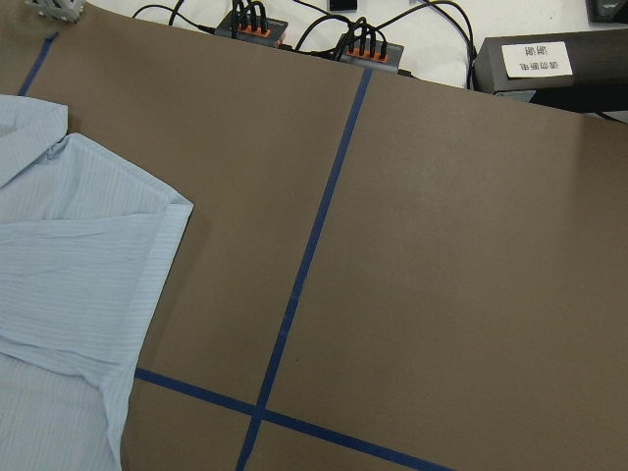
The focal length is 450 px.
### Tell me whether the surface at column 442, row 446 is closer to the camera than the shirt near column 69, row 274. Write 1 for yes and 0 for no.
1

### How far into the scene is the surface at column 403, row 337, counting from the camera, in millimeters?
About 450 millimeters.

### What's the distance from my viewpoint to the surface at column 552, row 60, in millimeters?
About 570 millimeters.

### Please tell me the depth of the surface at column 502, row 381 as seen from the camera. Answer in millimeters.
About 434 millimeters.

